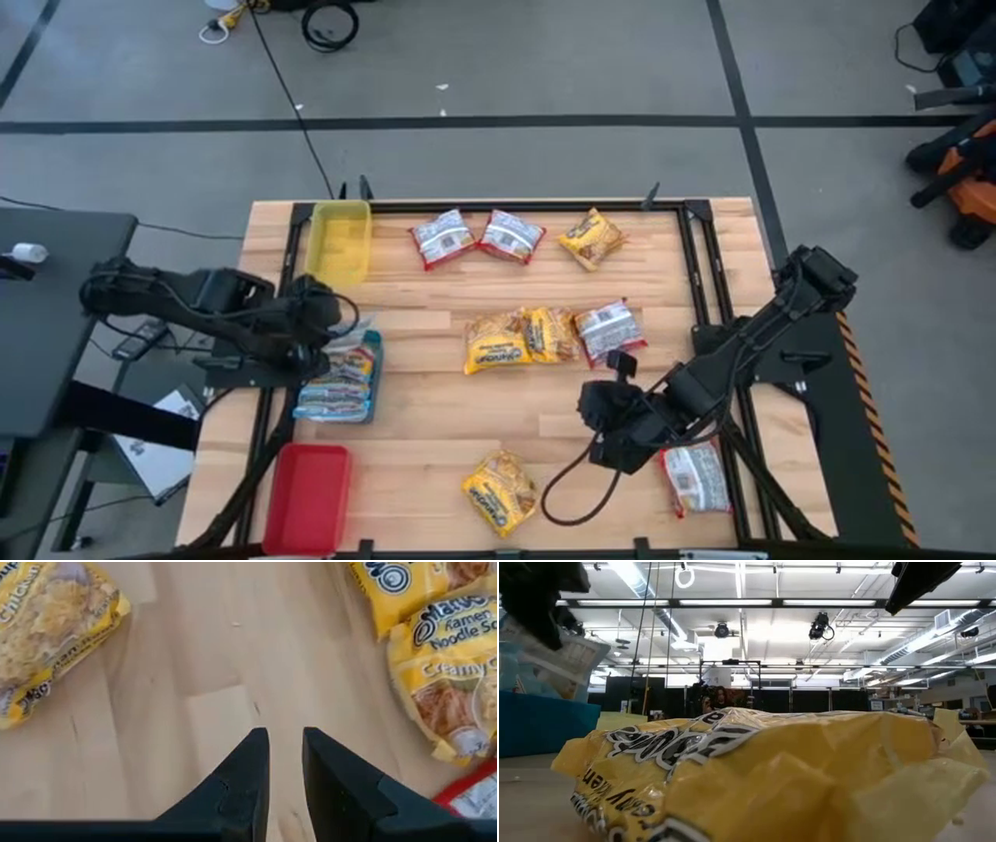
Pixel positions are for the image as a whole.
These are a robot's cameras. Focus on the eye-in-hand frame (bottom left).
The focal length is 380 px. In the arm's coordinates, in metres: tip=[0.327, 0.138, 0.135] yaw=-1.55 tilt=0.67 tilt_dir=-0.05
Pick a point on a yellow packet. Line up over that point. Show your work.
Yellow packet: pixel (6, 618)
Where the gripper would land: (256, 772)
Gap right in the image: about -0.158 m
Gap up in the image: about 0.088 m
Image right, in the arm's axes = (cos(yaw), sin(yaw)) = (cos(-1.55), sin(-1.55)) = (0.021, -1.000)
Image up, in the arm's axes = (-sin(yaw), cos(yaw)) = (1.000, 0.021)
Move = gap right * image right + gap up * image up = -0.158 * (0.021, -1.000) + 0.088 * (1.000, 0.021) = (0.085, 0.160) m
New position = tip + move = (0.327, 0.138) + (0.085, 0.160) = (0.412, 0.298) m
Distance to move = sqrt(0.085^2 + 0.160^2) = 0.181 m
Lined up before the move (within 0.02 m)? 0.181 >= 0.02, so no
